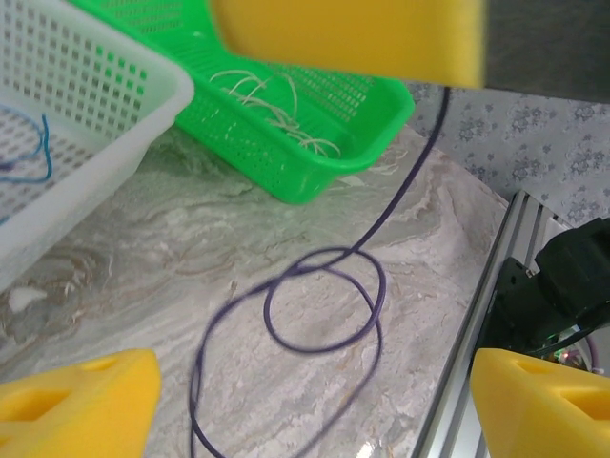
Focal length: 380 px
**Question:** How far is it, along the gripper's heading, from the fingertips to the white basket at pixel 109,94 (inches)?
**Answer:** 11.1 in

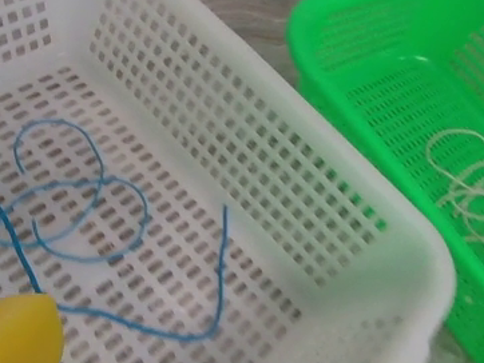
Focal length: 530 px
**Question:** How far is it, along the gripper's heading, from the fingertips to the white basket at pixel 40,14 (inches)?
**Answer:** 11.7 in

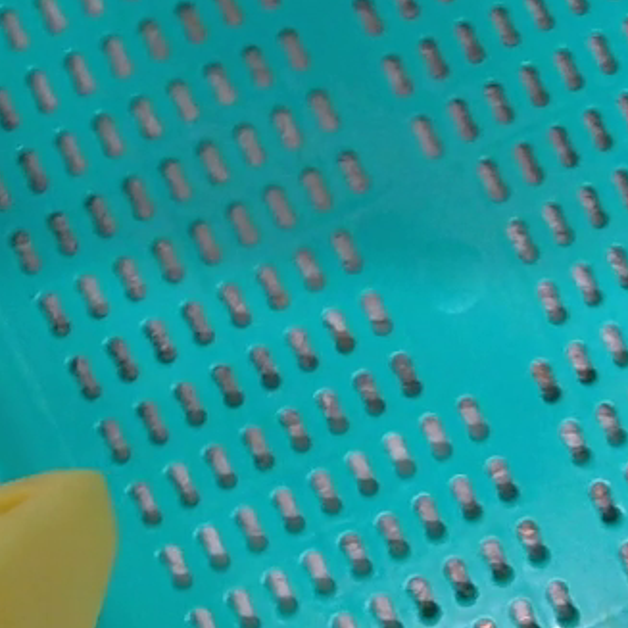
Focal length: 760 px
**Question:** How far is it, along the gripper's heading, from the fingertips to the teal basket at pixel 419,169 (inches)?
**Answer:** 3.6 in

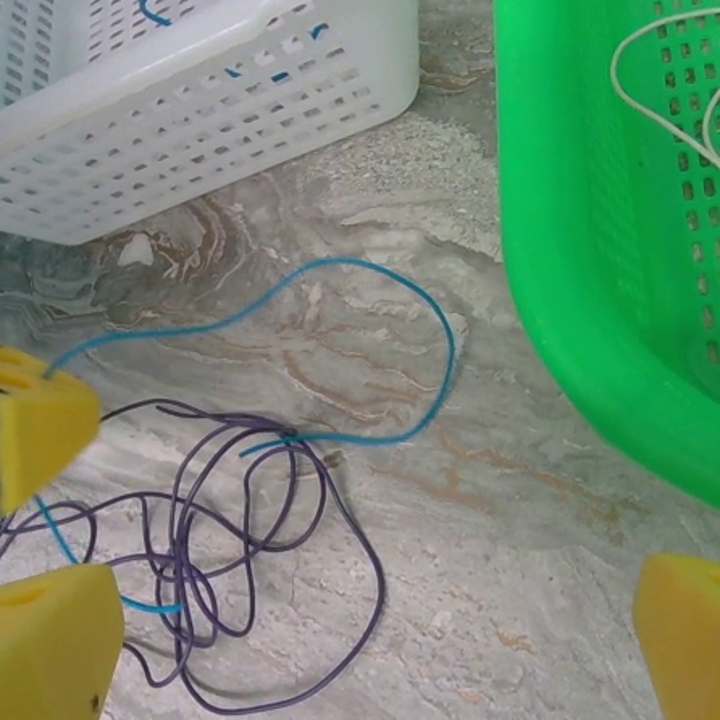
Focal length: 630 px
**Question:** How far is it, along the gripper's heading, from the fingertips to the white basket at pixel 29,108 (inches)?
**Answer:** 5.3 in

